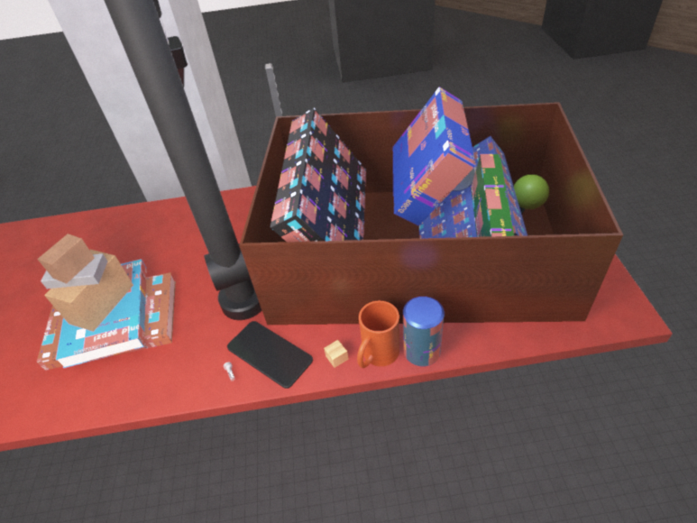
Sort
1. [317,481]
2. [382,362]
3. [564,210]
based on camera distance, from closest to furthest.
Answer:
[382,362] → [564,210] → [317,481]

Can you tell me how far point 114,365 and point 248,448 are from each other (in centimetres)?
89.9

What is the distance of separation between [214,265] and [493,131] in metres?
0.657

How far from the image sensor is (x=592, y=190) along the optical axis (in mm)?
843

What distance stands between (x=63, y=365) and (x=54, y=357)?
0.036m

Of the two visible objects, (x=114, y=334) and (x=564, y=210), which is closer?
(x=114, y=334)

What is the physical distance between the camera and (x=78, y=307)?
87.0 centimetres

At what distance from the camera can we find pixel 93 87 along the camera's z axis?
1.602m

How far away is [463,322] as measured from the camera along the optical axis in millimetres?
923

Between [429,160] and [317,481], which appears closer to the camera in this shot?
[429,160]

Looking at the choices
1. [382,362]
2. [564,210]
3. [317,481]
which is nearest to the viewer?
[382,362]

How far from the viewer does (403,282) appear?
33.42 inches

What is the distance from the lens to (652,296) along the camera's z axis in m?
1.988

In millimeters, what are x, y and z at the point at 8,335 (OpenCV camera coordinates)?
(-689, 151, 1000)

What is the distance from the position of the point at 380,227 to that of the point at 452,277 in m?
0.324

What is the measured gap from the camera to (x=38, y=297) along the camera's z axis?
3.505 ft

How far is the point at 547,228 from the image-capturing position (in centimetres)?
107.2

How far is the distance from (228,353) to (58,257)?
331 millimetres

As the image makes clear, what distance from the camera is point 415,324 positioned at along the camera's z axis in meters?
0.785

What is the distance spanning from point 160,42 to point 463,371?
69.4cm

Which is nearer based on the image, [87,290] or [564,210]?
[87,290]

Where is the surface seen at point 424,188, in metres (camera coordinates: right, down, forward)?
(0.135, -0.129, 0.872)

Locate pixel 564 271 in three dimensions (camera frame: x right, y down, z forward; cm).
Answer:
(35.9, 1.7, 80.9)
